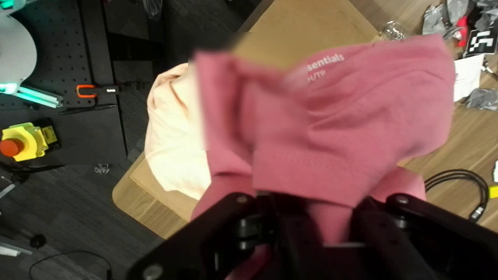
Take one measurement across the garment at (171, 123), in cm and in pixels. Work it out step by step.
Physical size ≈ 20.5 cm
Edges: (164, 72), (181, 191)
Size in the image = √((181 - 164)² + (191 - 72)²) = 120 px
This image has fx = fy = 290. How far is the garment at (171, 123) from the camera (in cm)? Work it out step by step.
Depth = focal length · physical size / size in the image = 290 · 20.5 / 120 = 49.5 cm
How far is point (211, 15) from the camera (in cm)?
135.9
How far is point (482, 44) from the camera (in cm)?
70.0
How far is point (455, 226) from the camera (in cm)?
10.2
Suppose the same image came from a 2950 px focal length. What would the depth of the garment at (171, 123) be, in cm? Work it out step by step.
Depth = focal length · physical size / size in the image = 2950 · 20.5 / 120 = 504.0 cm
